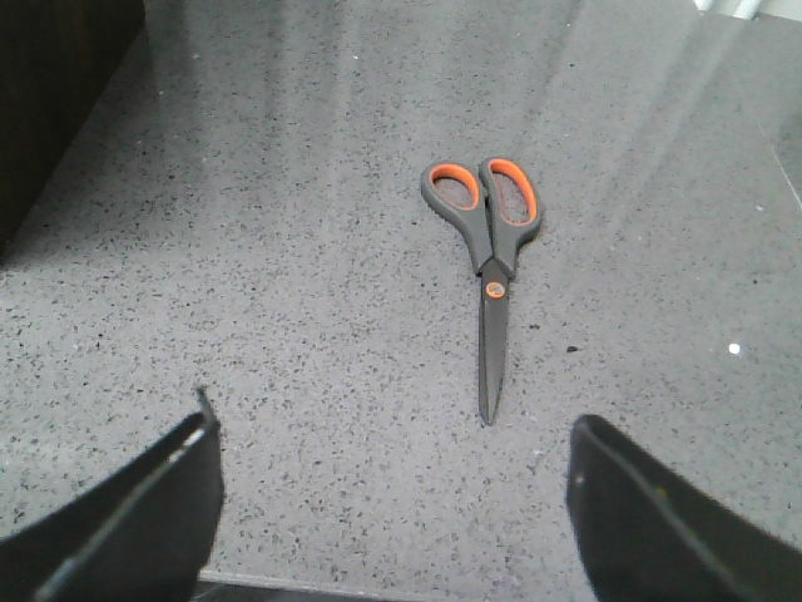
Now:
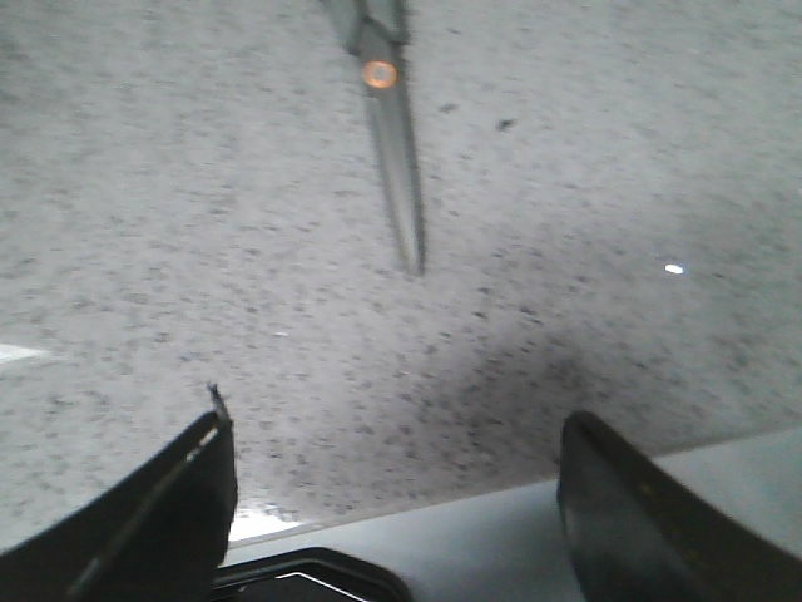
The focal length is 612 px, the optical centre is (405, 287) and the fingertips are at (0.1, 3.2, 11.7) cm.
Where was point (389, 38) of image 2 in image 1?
[506, 273]
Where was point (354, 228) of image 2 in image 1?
[449, 378]
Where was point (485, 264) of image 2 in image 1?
[540, 433]
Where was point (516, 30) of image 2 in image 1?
[589, 298]
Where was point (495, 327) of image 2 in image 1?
[540, 481]
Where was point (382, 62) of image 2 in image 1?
[498, 283]
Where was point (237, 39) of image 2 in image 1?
[403, 243]
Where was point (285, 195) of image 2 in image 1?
[407, 341]
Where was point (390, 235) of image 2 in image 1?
[474, 390]
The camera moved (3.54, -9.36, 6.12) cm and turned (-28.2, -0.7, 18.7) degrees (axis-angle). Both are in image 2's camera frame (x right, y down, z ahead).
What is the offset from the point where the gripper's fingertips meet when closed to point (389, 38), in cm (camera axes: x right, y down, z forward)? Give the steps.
In image 1: (506, 273)
Lens distortion: small
Corrected for the turn = (506, 273) rotated by (28.2, 0.7, -18.7) degrees = (464, -95)
Disparity in y = -95 - 38 = -133 px
Pixels from centre = -95 - 287 = -382 px
Depth = (focal length * move down - pixels from centre * move ahead) / disparity = (612 * (-9.36) - (-382) * 6.12) / (-133) = (-5728.32 - (-2337.84)) / (-133) = -3390.48 / (-133) = 25.5 cm
Right of the camera = (x - centre x) * depth / focal length = (389 - 405) * 25.5 / 612 = -0.7 cm
Down from the camera = (y - centre y) * depth / focal length = (38 - 287) * 25.5 / 612 = -10.4 cm
From the fingertips = (right, down, depth) - fingertips = (-0.7, -10.4, 25.5) - (0.1, 3.2, 11.7) = (-0.8, -13.6, 13.8) cm
Between the fingers? no
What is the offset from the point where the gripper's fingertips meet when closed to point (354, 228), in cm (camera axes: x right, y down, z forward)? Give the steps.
In image 1: (449, 378)
Lens distortion: small
Corrected for the turn = (449, 378) rotated by (28.2, 0.7, -18.7) degrees = (436, 51)
Disparity in y = 51 - 228 = -177 px
Pixels from centre = 51 - 287 = -236 px
Depth = (focal length * move down - pixels from centre * move ahead) / disparity = (612 * (-9.36) - (-236) * 6.12) / (-177) = (-5728.32 - (-1444.32)) / (-177) = -4284 / (-177) = 24.2 cm
Right of the camera = (x - centre x) * depth / focal length = (354 - 405) * 24.2 / 612 = -2.0 cm
Down from the camera = (y - centre y) * depth / focal length = (228 - 287) * 24.2 / 612 = -2.3 cm
From the fingertips = (right, down, depth) - fingertips = (-2.0, -2.3, 24.2) - (0.1, 3.2, 11.7) = (-2.1, -5.5, 12.5) cm
Between the fingers? no
